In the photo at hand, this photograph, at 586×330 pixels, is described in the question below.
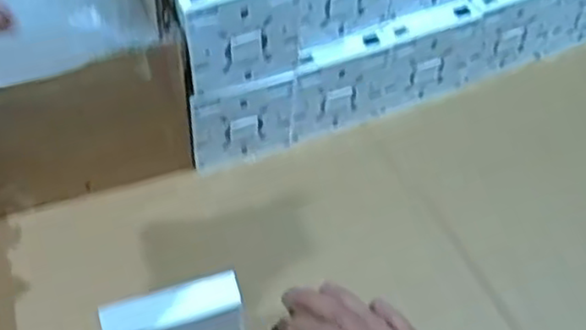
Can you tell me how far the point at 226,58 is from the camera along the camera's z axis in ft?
1.615

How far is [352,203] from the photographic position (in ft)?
1.880

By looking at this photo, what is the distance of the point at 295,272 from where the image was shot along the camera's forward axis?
1.745ft

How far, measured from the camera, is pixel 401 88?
2.007 ft

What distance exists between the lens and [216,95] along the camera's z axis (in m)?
0.516

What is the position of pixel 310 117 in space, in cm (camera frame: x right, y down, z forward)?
(1.3, -4.2, 58.7)

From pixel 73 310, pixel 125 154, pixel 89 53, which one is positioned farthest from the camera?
pixel 125 154

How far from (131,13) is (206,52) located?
6.3 centimetres

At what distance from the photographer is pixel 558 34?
665 mm

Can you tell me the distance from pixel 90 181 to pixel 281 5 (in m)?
0.213

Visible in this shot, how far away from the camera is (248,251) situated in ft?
1.769

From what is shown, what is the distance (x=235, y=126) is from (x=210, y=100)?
4.1 centimetres

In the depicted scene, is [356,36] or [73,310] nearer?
[73,310]

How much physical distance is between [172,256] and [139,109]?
4.69 inches

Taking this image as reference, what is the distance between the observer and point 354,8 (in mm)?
540

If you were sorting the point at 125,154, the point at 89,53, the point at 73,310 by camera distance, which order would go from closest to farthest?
the point at 89,53 < the point at 73,310 < the point at 125,154

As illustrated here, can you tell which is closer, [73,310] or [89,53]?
[89,53]

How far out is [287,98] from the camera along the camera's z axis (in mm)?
549

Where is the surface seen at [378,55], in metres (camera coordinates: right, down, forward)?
(0.067, -0.090, 0.564)

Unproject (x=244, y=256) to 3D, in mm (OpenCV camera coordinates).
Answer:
(-40, 73, 536)

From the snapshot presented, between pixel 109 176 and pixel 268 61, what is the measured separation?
166 millimetres

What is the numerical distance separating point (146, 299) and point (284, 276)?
14.6 centimetres

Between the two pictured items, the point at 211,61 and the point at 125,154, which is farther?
the point at 125,154
